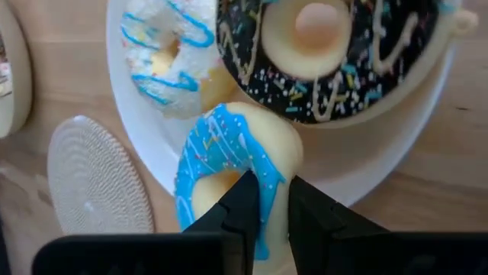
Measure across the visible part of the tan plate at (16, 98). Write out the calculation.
Real span ≈ 13.7 cm
Edge pixels: (16, 21), (16, 131)
Span in pixels = 131 - 21 = 110 px
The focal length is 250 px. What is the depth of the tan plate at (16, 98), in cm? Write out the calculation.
Distance from the camera = focal length × real span / span in pixels = 250 × 13.7 / 110 = 31.1 cm
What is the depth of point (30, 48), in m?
0.296
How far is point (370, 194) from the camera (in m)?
0.127
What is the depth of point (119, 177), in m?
0.237
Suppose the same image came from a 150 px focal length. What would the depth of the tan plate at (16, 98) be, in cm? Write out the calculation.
Distance from the camera = focal length × real span / span in pixels = 150 × 13.7 / 110 = 18.7 cm
